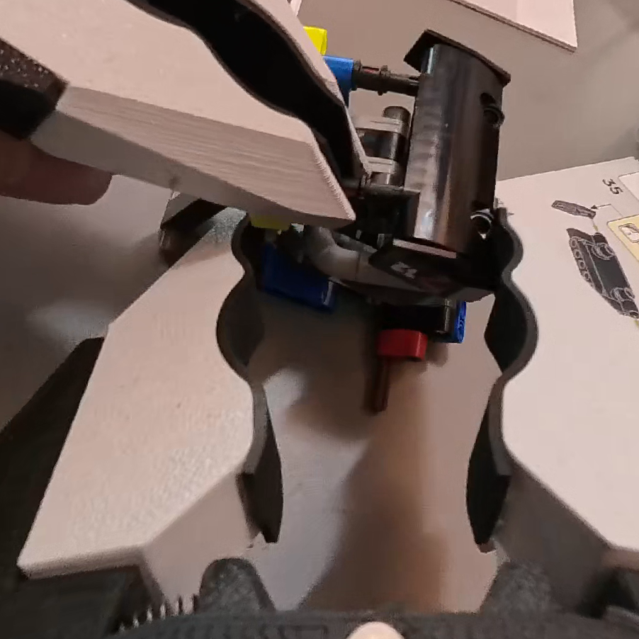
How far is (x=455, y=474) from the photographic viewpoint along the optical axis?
0.170 metres

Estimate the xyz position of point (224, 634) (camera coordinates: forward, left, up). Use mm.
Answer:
(56, 8, -28)

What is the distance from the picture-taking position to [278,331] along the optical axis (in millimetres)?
174

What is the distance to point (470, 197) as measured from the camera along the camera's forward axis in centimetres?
12.3

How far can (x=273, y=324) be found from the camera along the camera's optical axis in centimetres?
17.4

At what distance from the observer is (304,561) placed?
15.2 centimetres

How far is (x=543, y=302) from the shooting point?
95mm

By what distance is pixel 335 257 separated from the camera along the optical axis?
0.138 meters

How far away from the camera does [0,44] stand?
7.1 cm

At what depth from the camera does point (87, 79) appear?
0.077m
